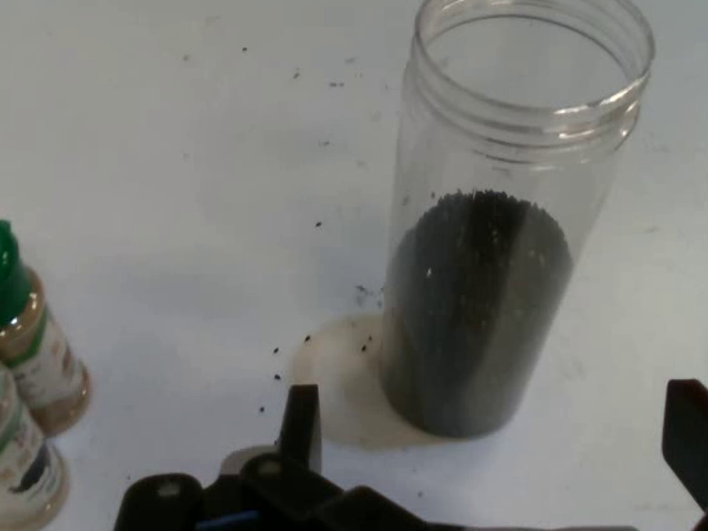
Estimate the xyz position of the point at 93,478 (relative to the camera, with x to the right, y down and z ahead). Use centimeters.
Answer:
(-10.8, 8.8, 32.2)

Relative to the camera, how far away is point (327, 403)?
34.4 cm

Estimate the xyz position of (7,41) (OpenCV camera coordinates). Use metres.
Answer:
(-0.219, -0.142, 0.495)

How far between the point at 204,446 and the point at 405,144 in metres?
0.170

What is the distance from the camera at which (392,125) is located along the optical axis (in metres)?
0.453

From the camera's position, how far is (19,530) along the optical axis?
30.2 centimetres

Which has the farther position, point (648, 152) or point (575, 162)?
point (648, 152)

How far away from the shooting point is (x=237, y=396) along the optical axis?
1.133ft

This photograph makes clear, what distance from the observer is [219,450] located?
329 mm

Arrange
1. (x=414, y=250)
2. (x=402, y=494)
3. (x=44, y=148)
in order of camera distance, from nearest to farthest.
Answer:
1. (x=414, y=250)
2. (x=402, y=494)
3. (x=44, y=148)

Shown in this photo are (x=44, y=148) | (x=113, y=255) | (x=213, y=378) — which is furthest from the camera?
(x=44, y=148)

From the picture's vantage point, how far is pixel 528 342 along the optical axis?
0.282 metres

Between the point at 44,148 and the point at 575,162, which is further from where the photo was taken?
the point at 44,148

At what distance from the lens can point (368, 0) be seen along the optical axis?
20.72 inches

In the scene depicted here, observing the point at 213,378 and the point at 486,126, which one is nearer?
the point at 486,126

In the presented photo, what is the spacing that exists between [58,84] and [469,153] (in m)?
0.344

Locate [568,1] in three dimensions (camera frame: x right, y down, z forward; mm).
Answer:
(61, -75, 225)

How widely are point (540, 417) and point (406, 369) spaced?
0.071 m

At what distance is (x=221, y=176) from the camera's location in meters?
0.428

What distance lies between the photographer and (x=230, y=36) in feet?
1.643

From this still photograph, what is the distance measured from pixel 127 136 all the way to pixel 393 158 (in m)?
0.152

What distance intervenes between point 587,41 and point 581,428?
177 mm

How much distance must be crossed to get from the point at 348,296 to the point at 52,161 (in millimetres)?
188
